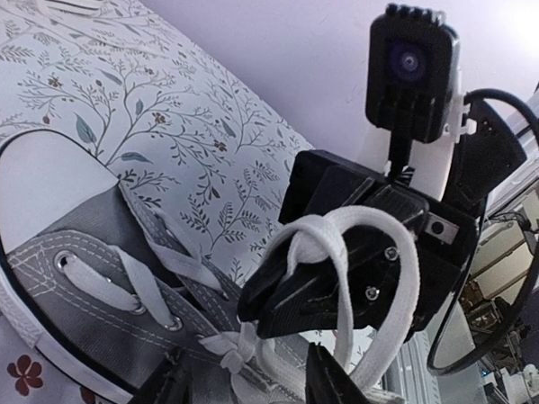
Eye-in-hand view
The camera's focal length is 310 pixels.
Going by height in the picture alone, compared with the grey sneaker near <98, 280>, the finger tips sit lower.
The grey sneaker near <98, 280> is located 0.062 m from the end effector's fingertips.
